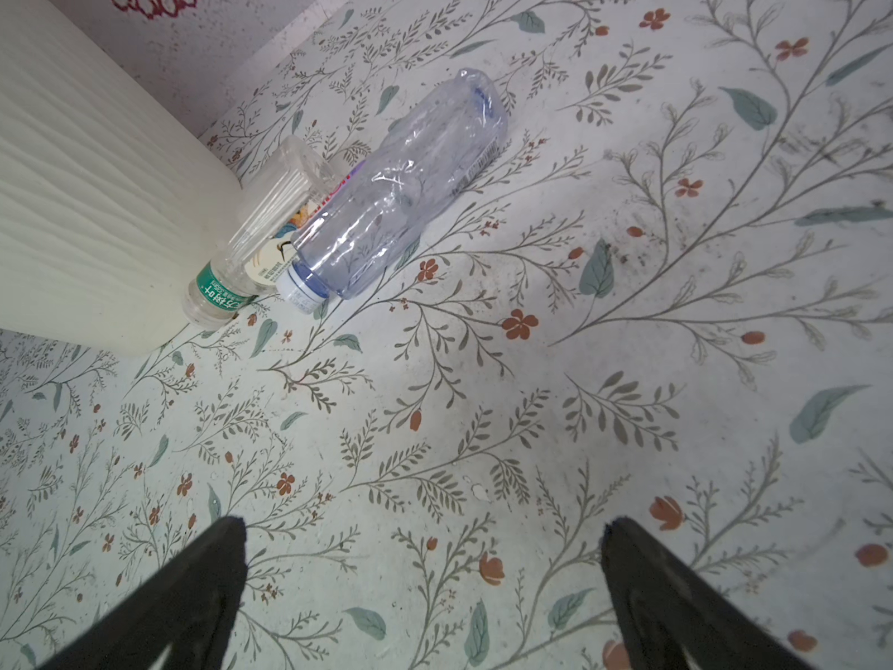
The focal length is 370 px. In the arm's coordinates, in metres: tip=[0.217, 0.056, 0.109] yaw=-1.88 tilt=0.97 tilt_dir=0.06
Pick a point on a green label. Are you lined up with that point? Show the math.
Green label: at (221, 296)
Where the gripper would land if it went straight down: (525, 519)
Gap right in the picture: about -0.216 m
Gap up in the picture: about 0.147 m
Picture right, in the arm's axes = (cos(yaw), sin(yaw)) = (cos(-1.88), sin(-1.88)) = (-0.304, -0.953)
Picture up, in the arm's axes = (-sin(yaw), cos(yaw)) = (0.953, -0.304)
Move = gap right * picture right + gap up * picture up = -0.216 * (-0.304, -0.953) + 0.147 * (0.953, -0.304) = (0.206, 0.161) m
Goal = tip + move = (0.217, 0.056) + (0.206, 0.161) = (0.423, 0.217) m
Distance to move = sqrt(0.206^2 + 0.161^2) = 0.261 m
Lined up (within 0.02 m)? 0.261 >= 0.02, so no
